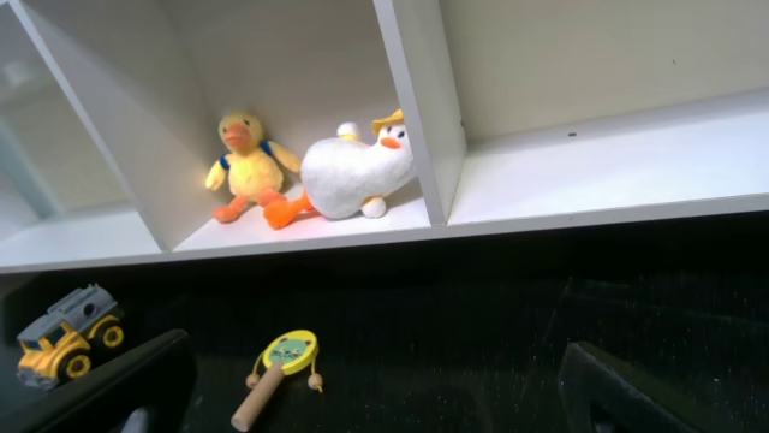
**Would you say the white goose plush near (355, 175) or the yellow duck plush near (245, 162) is closer to the gripper's fingertips?**
The white goose plush

**To get the yellow rattle drum onto the white goose plush near (355, 175), is the required image direction down or up?**
Up

**State whether the yellow rattle drum appears to the left or right of the gripper in the photo.**
Left

